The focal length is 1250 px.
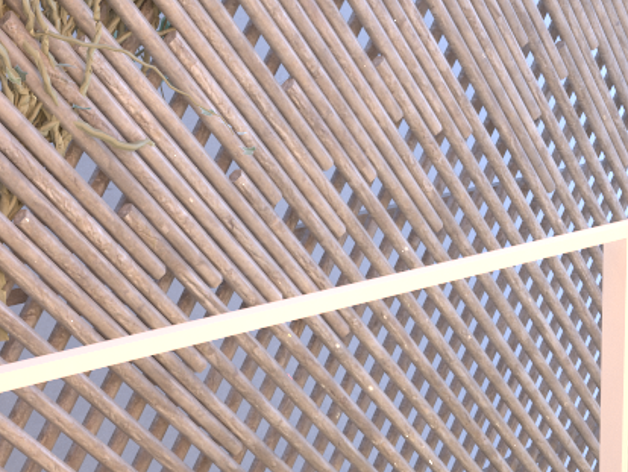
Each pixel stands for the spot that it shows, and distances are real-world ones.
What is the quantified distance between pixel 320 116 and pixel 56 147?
2.34ft

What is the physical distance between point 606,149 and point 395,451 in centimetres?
121

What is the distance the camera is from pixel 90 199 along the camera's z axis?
2.33 meters

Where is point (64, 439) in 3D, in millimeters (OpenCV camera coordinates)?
(-789, 622, 3933)

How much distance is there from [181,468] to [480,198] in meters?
1.27

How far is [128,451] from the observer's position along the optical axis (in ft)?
13.5

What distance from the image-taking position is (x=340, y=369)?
4.79 metres

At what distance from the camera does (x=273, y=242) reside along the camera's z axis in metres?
2.70

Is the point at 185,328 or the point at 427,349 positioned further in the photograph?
the point at 427,349

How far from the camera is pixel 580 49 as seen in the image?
12.0ft

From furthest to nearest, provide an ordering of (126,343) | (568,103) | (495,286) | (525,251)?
1. (568,103)
2. (495,286)
3. (525,251)
4. (126,343)

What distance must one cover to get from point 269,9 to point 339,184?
0.44 metres

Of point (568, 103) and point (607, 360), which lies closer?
point (607, 360)

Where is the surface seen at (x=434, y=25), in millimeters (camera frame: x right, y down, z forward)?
(276, -462, 3255)

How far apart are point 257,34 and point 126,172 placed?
0.50 meters

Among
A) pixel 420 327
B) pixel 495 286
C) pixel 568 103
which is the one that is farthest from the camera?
pixel 568 103

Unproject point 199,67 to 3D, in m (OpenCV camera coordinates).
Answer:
(-0.22, -0.30, 2.54)

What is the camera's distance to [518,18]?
11.2 feet

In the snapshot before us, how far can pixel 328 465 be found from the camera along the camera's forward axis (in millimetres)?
2852

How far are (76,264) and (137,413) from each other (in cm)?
35

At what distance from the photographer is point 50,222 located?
226cm

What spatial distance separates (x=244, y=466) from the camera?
14.6 feet

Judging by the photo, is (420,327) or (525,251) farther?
(420,327)
